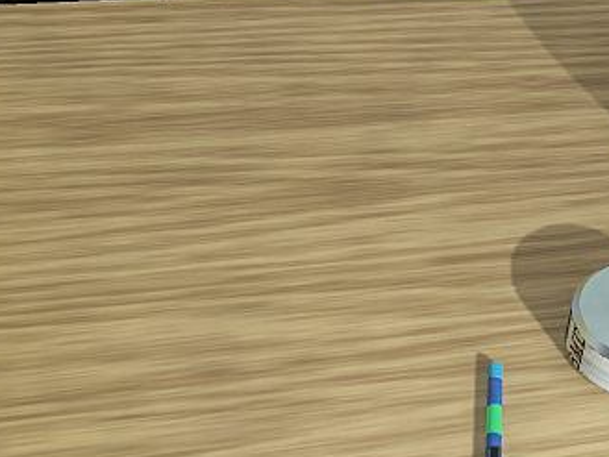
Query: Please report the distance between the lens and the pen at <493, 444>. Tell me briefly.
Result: 63.6 centimeters or so.
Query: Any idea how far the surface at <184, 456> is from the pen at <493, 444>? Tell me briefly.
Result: roughly 16.6 centimeters
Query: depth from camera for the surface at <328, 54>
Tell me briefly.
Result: 91.2 centimeters.
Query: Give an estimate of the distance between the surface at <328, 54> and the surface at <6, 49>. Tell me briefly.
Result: Somewhere around 23.3 centimeters.
